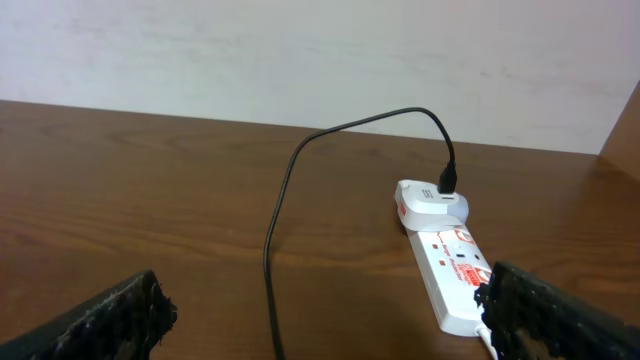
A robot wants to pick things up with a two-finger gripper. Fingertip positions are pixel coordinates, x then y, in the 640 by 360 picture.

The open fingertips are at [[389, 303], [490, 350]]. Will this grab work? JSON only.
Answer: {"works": false, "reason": "slips"}

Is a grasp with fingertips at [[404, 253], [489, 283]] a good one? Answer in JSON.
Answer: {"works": true}

